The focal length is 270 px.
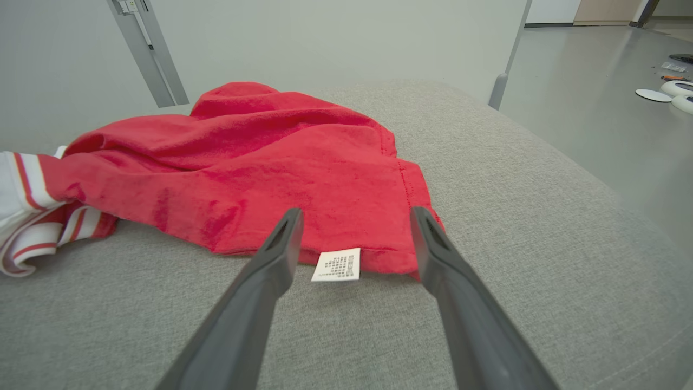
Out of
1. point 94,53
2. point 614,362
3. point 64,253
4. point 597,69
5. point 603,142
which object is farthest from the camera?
point 597,69

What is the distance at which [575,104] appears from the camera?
4.988 ft

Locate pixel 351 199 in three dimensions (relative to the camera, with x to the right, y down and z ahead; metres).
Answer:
(0.004, 0.004, 0.203)

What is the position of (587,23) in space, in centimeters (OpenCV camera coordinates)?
(259.7, -185.1, 271.7)

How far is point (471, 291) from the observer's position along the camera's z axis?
0.070m

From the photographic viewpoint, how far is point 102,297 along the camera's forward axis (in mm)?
167

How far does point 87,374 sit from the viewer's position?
0.139m

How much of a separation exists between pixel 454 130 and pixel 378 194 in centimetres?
17.2

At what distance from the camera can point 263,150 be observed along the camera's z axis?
223mm

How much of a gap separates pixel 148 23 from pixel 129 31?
1.85 inches

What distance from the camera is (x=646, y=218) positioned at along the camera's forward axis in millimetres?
218

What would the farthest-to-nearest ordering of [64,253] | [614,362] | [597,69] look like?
[597,69], [64,253], [614,362]

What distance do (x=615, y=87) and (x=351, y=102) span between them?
227.7 cm

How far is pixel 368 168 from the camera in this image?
0.219 m

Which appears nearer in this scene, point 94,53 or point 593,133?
point 94,53

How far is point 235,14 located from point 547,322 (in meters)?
0.743

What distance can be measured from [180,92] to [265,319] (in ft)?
2.515

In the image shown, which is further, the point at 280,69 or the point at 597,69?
the point at 597,69

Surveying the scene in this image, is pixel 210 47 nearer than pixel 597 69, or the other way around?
pixel 210 47

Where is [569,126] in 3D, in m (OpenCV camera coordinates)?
(1.132, -0.347, 1.319)

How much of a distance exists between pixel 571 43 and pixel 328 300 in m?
3.454

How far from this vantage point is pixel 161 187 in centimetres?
17.7

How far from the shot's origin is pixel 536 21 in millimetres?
2602
